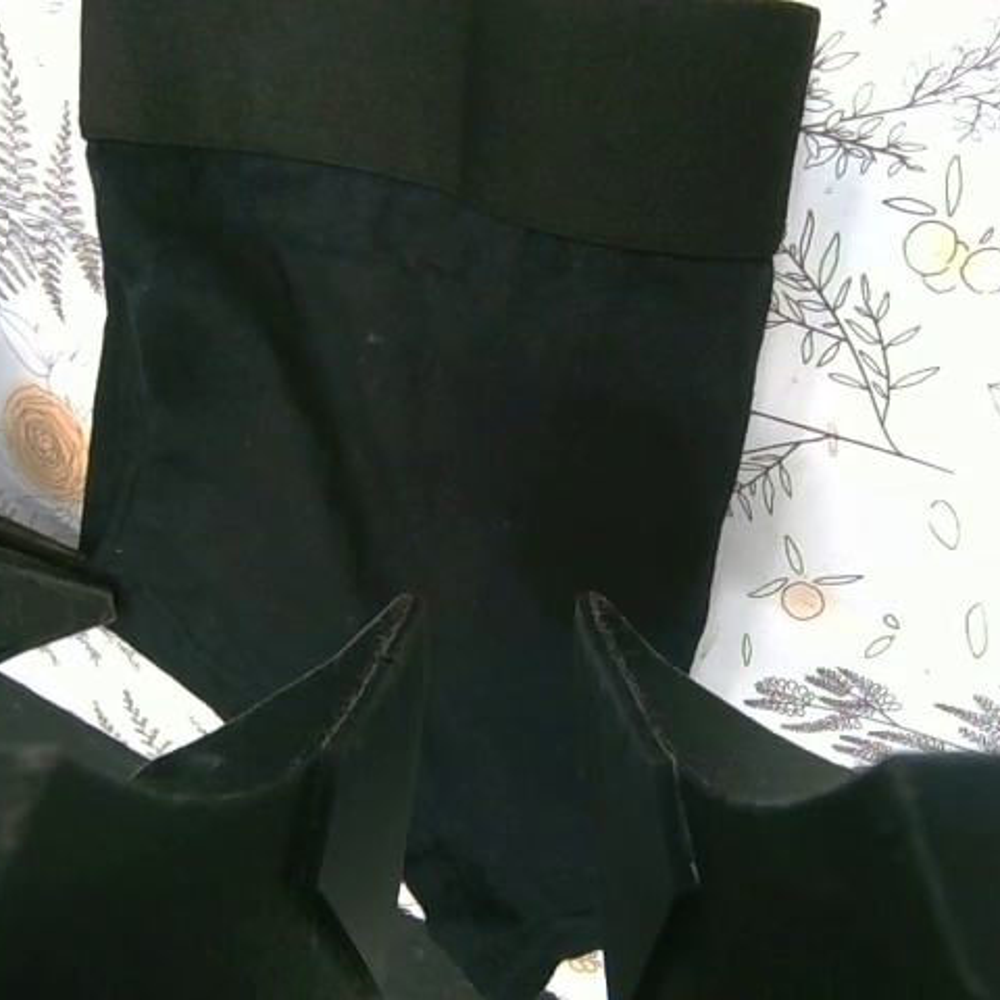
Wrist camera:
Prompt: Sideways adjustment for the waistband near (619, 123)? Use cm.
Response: Right: 2.3 cm.

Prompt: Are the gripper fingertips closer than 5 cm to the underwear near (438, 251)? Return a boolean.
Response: False

